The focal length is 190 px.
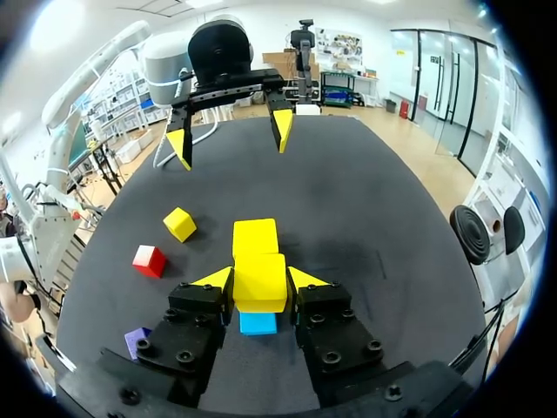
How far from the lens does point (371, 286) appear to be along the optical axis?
0.538ft

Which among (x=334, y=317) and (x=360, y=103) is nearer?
(x=334, y=317)

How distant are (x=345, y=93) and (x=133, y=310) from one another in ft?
14.103

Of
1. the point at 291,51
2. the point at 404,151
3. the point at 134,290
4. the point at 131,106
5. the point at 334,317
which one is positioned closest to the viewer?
the point at 334,317

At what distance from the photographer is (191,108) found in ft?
0.605

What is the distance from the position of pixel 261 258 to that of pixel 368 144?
427 millimetres

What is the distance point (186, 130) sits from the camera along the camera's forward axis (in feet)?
0.526

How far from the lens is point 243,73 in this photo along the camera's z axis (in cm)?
17.9

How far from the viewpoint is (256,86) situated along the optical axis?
0.604ft

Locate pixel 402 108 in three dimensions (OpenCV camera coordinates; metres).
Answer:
(3.084, -2.140, 2.917)

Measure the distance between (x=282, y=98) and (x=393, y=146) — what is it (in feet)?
8.196

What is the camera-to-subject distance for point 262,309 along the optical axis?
0.313ft

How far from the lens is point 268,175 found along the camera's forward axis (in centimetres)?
32.4

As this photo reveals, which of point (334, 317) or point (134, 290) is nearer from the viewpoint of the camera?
point (334, 317)

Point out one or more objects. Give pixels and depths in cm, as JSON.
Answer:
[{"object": "yellow cube", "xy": [258, 284], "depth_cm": 9.0}]

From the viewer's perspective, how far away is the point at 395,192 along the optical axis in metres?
0.268

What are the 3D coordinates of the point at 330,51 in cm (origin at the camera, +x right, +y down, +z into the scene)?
(143.3, -340.0, 292.1)

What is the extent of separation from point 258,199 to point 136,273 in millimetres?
214
